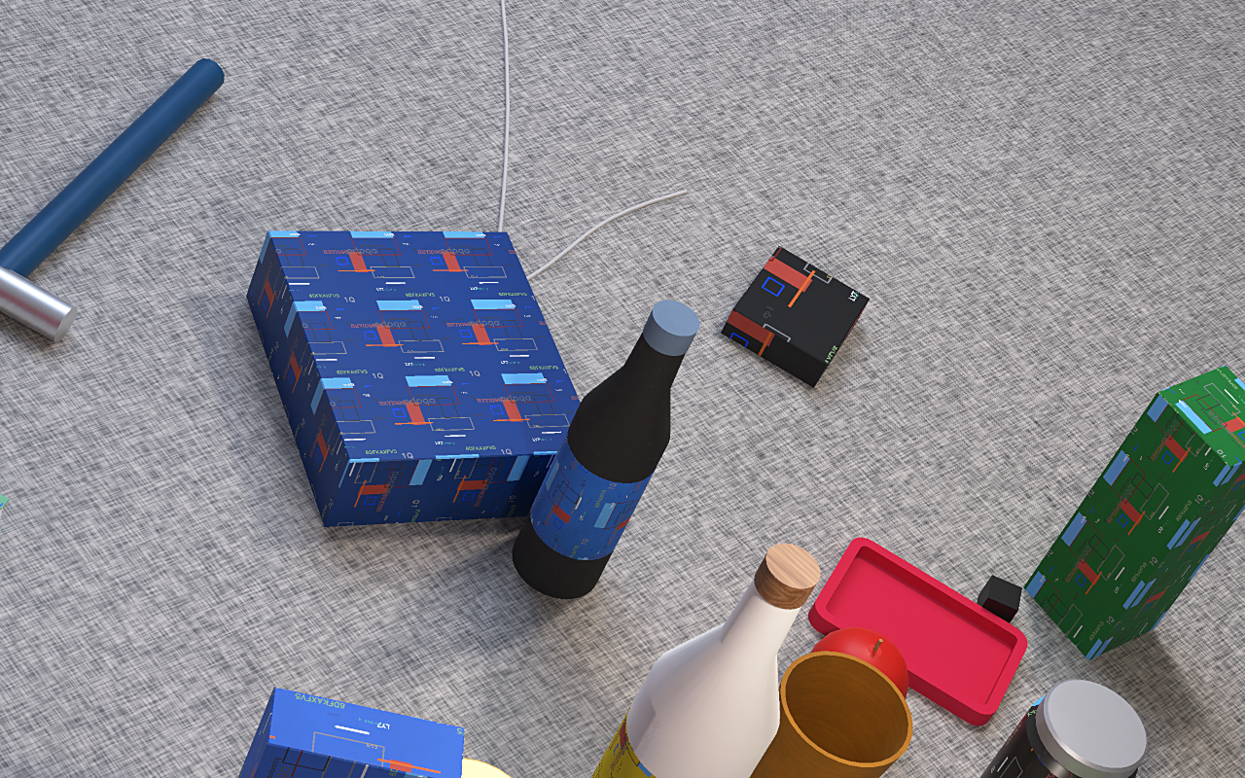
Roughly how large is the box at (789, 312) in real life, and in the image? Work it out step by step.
True span ~ 8.0 cm
Edge pixels: (748, 288), (841, 343)
Span in the image = sqrt((841 - 748)**2 + (343 - 288)**2) = 108 px
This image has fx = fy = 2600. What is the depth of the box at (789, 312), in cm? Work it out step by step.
Depth = focal length * true span / span in the image = 2600 * 8.0 / 108 = 192.6 cm
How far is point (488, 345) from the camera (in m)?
1.722
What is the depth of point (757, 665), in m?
1.361
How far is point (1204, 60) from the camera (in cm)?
241.3
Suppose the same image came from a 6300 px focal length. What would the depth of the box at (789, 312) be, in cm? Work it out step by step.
Depth = focal length * true span / span in the image = 6300 * 8.0 / 108 = 466.7 cm
